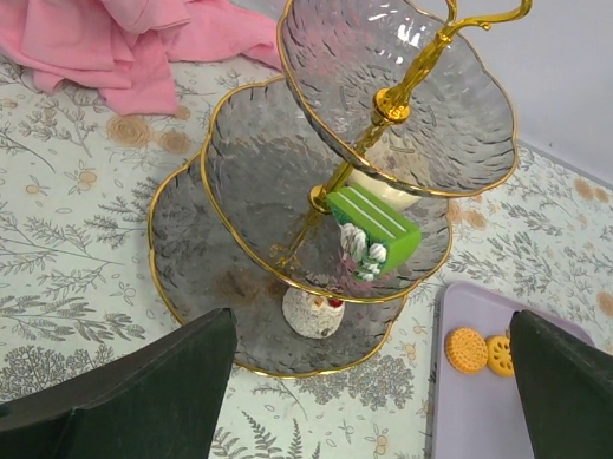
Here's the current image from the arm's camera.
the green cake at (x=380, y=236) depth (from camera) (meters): 0.344
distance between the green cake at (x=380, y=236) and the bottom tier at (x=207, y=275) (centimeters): 18.2
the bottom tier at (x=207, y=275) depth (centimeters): 44.1
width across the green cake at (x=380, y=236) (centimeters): 4.5
